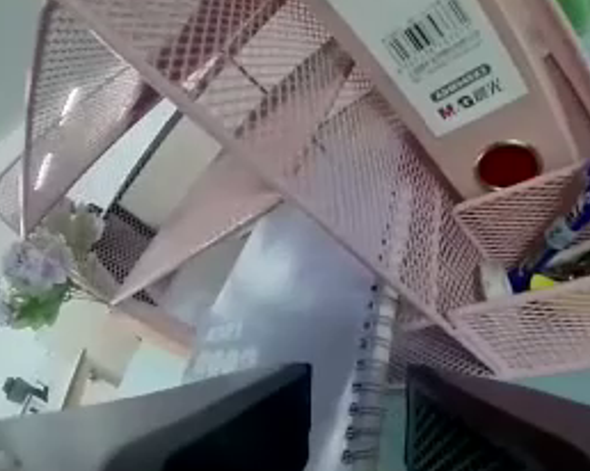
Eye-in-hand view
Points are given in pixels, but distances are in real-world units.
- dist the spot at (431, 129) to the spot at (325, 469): 13.1 cm.
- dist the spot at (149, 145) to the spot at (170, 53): 87.6 cm.
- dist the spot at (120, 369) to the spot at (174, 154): 142.6 cm.
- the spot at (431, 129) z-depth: 12.6 cm.
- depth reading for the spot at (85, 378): 149.8 cm.
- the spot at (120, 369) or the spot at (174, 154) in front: The spot at (174, 154).
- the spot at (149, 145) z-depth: 86.0 cm.
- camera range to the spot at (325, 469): 10.5 cm.
